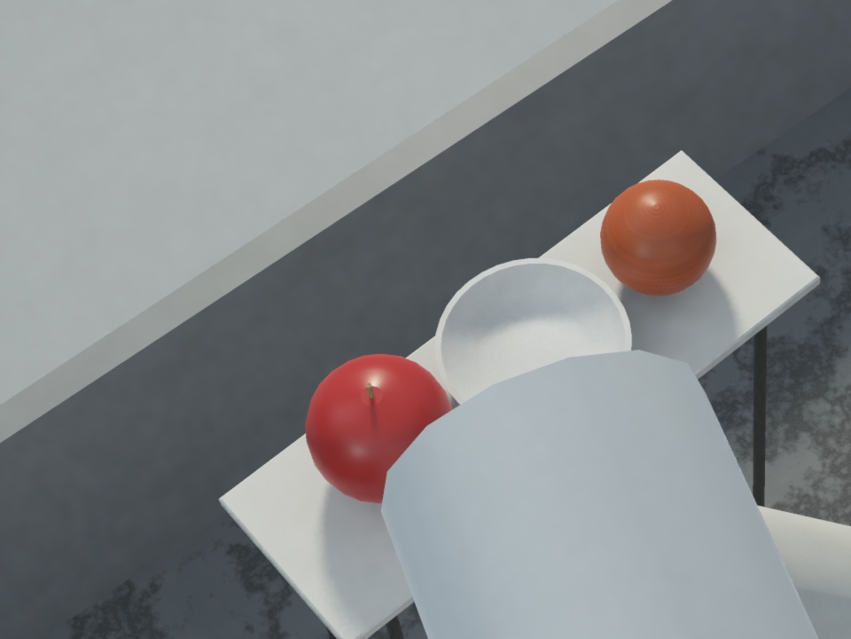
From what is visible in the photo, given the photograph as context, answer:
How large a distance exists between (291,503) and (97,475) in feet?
0.83

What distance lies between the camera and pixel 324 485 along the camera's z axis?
1.23m

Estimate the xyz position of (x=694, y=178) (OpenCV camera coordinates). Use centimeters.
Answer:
(13.7, -7.1, 129.2)

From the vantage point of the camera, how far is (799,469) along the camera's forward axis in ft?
5.05

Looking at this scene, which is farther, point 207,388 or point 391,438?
point 207,388

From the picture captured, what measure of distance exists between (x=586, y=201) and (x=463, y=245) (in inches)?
3.87

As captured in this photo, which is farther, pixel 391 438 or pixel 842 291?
pixel 842 291

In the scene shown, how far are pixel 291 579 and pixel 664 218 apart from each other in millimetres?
247

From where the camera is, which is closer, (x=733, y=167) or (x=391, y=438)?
(x=391, y=438)

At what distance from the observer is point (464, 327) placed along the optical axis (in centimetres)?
124.8

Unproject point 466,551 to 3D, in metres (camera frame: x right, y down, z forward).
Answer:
(0.012, 0.066, 0.719)

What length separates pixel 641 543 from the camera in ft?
2.30

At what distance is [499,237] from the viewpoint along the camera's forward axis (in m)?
1.53

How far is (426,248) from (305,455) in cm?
28.1

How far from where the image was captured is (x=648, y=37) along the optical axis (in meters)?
1.47

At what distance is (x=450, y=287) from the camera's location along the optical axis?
60.60 inches

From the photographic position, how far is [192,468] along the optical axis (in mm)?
1504
